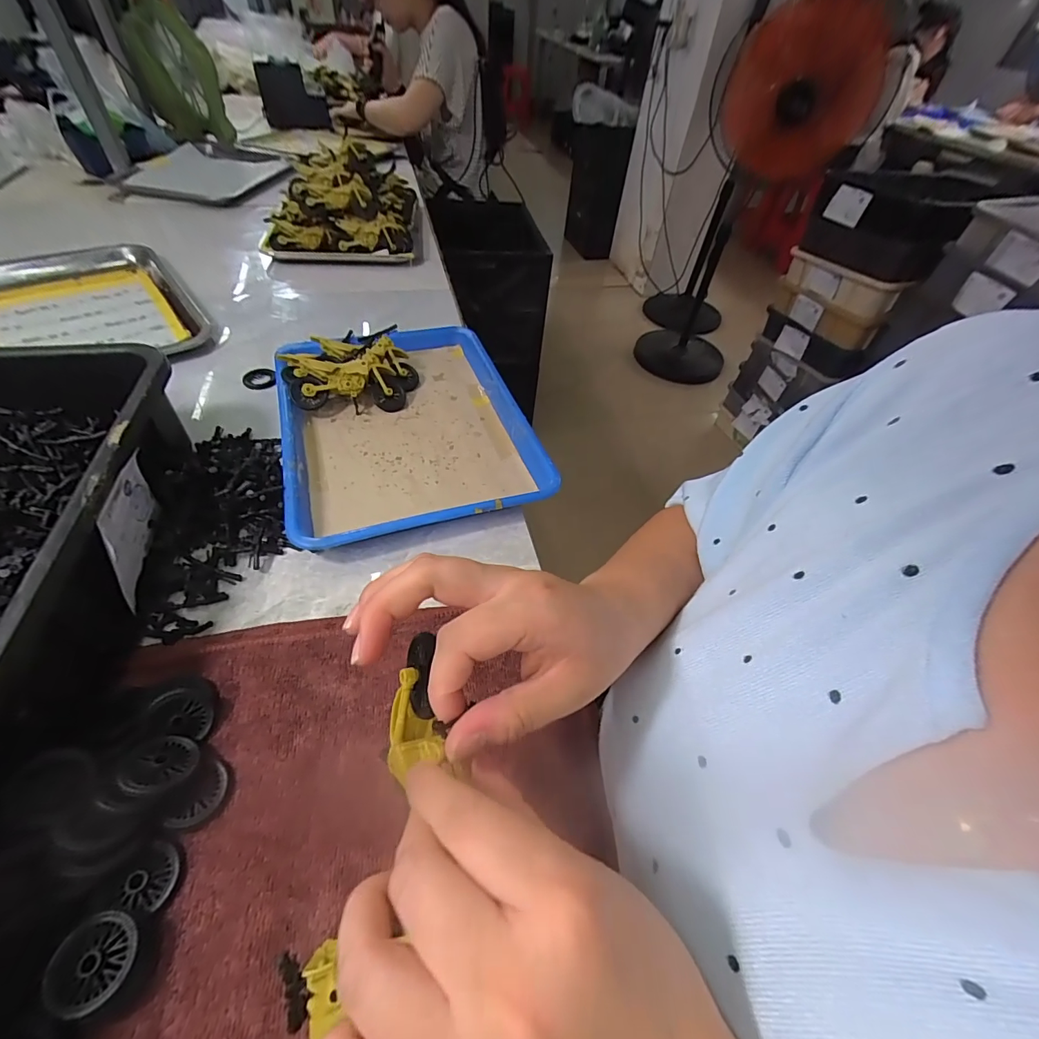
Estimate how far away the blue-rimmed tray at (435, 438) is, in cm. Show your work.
Edge pixels: (282, 469), (558, 471)
Real size ≈ 30.7 cm
Size in the image = √((558 − 282)² + (471 − 469)²) = 276 px
Focal length ≈ 450 px
Depth = focal length × real size ÷ size in the image = 450 × 30.7 ÷ 276 = 50.1 cm
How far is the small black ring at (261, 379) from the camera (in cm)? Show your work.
Edge pixels: (242, 379), (276, 379)
Real size ≈ 4.1 cm
Size in the image = 276 − 242 = 34 px
Depth = focal length × real size ÷ size in the image = 450 × 4.1 ÷ 34 = 54.3 cm
